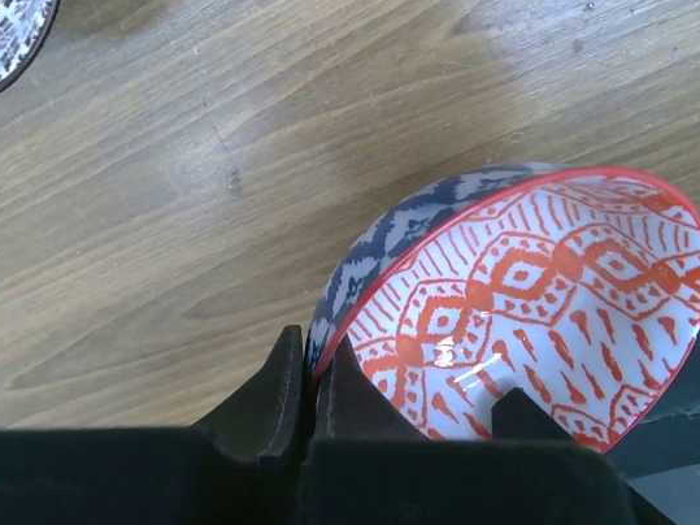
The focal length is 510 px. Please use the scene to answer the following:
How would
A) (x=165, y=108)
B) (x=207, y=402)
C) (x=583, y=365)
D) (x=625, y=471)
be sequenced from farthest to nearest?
(x=625, y=471) > (x=207, y=402) > (x=165, y=108) > (x=583, y=365)

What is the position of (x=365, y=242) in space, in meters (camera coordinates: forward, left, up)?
(0.119, -0.004, 0.005)

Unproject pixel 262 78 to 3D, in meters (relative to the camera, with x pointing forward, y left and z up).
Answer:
(0.186, 0.032, 0.067)

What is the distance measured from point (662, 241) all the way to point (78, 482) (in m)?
0.16

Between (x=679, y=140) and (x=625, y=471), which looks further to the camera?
(x=625, y=471)

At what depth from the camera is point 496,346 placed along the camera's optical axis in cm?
18.1

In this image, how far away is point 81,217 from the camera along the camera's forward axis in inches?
8.56

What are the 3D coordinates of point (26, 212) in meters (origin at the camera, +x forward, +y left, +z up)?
(0.215, 0.140, 0.022)

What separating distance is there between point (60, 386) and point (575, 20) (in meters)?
0.30

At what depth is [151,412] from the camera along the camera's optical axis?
29.7cm

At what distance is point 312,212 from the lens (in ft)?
0.72

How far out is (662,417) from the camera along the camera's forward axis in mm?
307

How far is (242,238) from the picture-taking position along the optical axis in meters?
0.23

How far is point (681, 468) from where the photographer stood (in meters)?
0.34

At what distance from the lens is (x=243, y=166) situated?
206 mm

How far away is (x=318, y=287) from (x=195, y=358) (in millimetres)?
82

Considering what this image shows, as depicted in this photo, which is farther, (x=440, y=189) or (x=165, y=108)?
(x=165, y=108)

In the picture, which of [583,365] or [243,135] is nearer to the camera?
[583,365]

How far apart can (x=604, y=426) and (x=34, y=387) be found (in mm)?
288

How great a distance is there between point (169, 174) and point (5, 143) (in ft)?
0.21

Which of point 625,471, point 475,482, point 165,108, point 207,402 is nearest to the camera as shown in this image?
point 475,482

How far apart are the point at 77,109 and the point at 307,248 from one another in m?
0.11

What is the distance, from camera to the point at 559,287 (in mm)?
171
